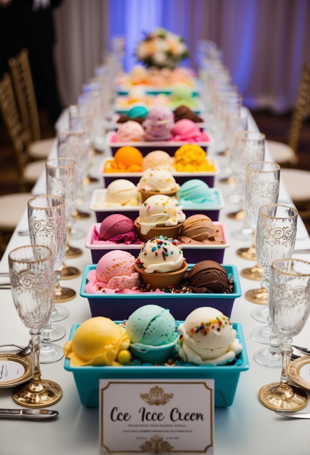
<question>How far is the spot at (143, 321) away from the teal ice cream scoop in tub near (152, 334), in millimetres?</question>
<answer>19</answer>
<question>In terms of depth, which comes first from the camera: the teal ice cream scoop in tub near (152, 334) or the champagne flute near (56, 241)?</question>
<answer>teal ice cream scoop in tub</answer>
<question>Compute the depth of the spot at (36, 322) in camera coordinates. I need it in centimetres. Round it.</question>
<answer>109</answer>
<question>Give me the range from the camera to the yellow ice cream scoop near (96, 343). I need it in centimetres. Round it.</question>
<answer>109</answer>
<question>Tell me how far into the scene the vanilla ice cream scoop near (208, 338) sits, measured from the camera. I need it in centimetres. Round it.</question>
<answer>108</answer>
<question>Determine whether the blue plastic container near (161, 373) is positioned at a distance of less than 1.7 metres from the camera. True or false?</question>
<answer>True.</answer>
